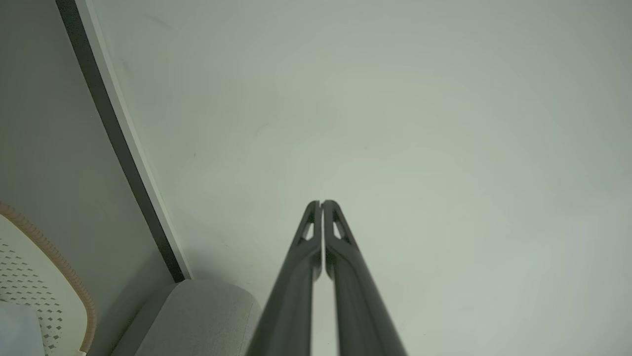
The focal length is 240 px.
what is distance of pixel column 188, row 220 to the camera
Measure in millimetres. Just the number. 695
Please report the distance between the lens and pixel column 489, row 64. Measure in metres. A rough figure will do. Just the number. 0.48
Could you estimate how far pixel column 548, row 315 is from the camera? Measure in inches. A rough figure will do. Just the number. 35
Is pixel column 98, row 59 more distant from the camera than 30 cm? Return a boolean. True
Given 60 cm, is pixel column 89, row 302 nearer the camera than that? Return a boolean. True
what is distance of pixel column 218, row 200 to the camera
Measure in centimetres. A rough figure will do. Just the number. 66
